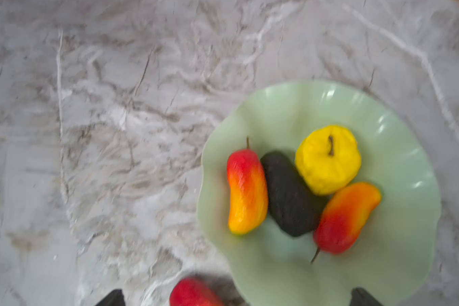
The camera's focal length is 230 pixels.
Question: If the arm reached for the image centre instead of the pale green fruit bowl at pixel <386, 262>, which way would it be off from the pale green fruit bowl at pixel <386, 262>, left or right?
[a] left
[b] right
Answer: [a]

Question: If the image centre were the origin and the x-axis pointed left, would the pale green fruit bowl at pixel <386, 262>'s x value be negative or positive?
[a] positive
[b] negative
Answer: [b]

